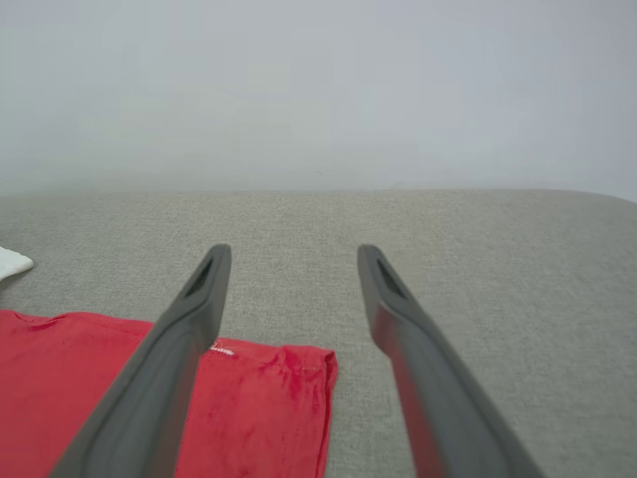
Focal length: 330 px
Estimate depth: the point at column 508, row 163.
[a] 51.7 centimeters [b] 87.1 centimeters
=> a
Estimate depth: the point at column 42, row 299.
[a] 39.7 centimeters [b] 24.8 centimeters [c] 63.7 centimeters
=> b
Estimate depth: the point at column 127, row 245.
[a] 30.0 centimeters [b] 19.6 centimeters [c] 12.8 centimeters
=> a
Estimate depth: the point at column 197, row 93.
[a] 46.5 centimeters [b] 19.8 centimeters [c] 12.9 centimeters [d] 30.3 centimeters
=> a
